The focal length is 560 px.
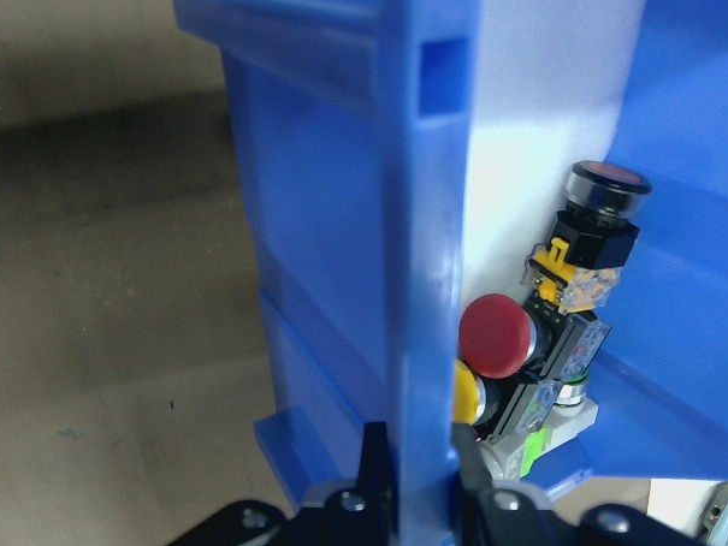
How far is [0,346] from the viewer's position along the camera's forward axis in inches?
11.81

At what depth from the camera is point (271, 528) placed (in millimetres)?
103

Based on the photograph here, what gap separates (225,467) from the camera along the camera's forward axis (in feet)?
1.245

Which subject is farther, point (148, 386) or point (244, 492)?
point (244, 492)

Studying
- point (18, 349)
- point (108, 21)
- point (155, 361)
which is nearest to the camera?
point (108, 21)

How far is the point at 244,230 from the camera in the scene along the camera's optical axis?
331 mm

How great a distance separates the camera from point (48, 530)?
0.348 metres

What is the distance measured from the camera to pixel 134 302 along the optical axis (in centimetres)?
31.9

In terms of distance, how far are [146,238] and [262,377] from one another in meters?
0.117

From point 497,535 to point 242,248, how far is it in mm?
259

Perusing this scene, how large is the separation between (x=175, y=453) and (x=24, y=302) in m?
0.134

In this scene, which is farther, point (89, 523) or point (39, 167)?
point (89, 523)

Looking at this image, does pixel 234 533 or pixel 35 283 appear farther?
pixel 35 283

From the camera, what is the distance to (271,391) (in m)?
0.372

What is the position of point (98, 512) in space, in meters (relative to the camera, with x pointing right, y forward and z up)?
(-0.171, 0.356, -0.155)

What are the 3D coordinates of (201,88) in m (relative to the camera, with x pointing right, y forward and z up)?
(-0.086, 0.297, 0.098)

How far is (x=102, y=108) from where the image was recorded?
0.285 meters

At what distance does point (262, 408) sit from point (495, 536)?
290mm

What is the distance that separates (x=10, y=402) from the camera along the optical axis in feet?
1.022

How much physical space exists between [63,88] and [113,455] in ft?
0.714

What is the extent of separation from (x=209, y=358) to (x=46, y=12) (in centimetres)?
20.4

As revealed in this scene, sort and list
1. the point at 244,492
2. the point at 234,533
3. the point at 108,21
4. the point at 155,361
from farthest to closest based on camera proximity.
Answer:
the point at 244,492 > the point at 155,361 > the point at 108,21 > the point at 234,533

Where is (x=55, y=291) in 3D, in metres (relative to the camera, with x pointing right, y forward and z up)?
(-0.167, 0.302, -0.010)
